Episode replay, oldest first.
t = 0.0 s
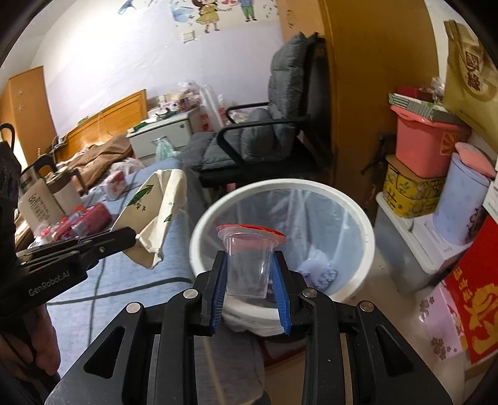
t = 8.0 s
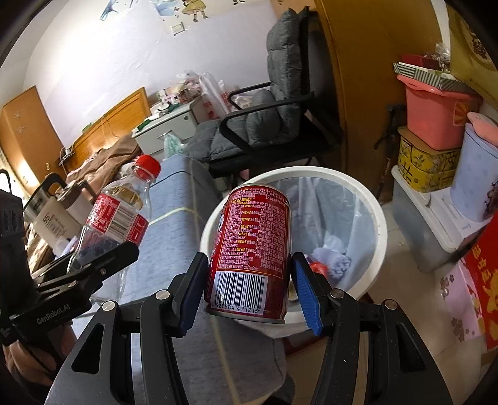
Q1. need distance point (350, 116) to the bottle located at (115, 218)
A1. About 66.9 cm

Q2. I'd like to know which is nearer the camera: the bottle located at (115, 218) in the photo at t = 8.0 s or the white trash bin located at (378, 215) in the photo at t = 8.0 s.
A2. The bottle

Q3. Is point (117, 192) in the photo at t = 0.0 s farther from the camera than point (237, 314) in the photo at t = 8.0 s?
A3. Yes

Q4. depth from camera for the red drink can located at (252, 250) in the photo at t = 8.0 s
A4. About 10.1 cm

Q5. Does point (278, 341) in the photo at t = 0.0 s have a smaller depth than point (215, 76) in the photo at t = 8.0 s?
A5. Yes

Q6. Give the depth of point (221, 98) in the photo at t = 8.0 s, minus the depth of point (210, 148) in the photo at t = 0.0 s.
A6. 34.0 cm

